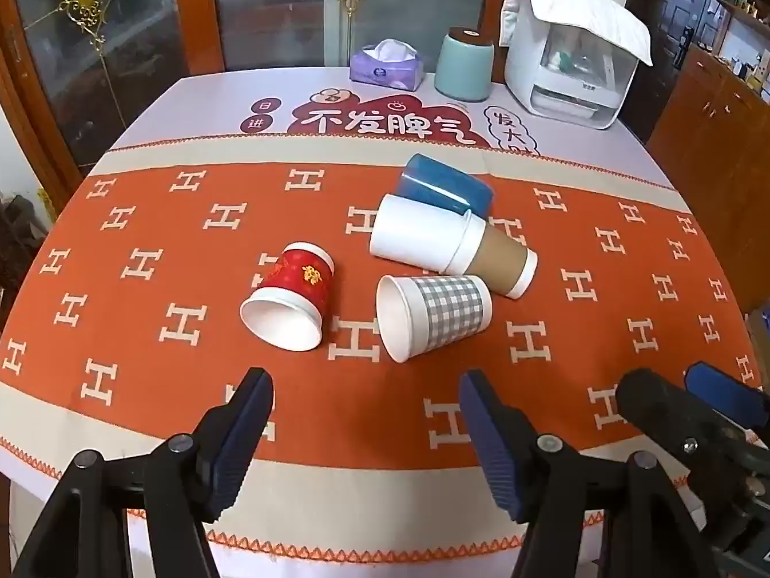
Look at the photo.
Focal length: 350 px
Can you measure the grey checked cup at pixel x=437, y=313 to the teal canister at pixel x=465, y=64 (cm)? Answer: 55.2
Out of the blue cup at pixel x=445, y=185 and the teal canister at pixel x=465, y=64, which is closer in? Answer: blue cup
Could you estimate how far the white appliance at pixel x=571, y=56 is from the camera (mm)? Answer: 523
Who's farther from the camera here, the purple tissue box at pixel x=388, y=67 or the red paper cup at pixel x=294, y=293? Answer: purple tissue box
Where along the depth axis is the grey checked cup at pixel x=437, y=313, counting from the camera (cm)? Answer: 28.1
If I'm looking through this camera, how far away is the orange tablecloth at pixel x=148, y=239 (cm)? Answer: 39.2
